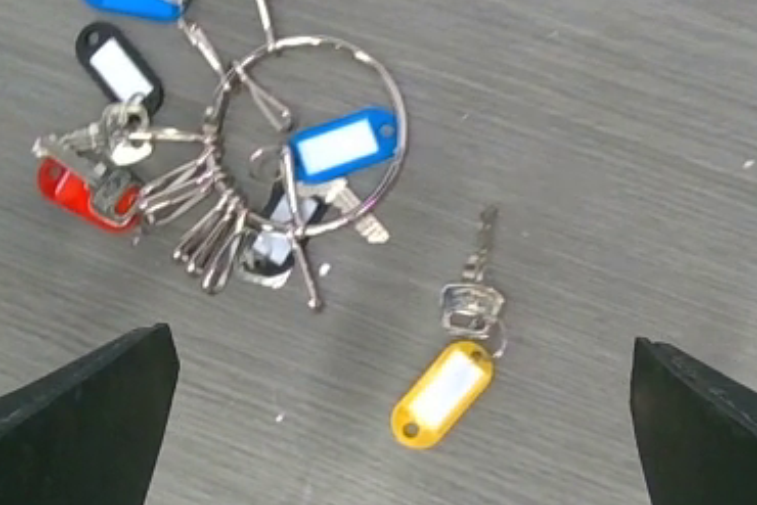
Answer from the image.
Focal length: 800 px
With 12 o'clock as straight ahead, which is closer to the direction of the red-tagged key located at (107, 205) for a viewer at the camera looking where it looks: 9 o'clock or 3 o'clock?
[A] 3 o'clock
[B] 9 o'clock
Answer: B
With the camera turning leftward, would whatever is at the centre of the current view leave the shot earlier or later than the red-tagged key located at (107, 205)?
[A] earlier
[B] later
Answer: A
